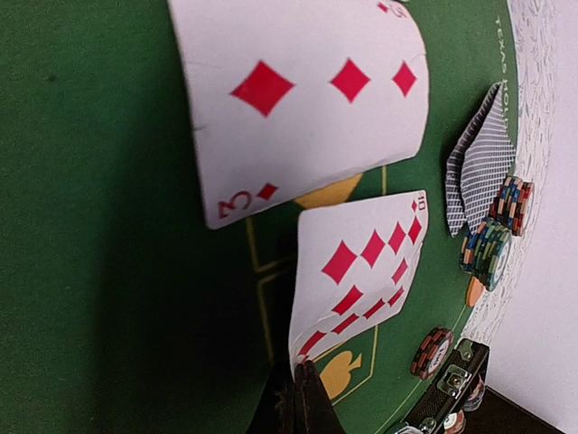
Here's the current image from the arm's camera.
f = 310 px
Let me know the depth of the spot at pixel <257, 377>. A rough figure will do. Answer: 4 in
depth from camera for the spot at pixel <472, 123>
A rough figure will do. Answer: 5 in
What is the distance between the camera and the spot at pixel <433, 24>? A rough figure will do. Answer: 4 in
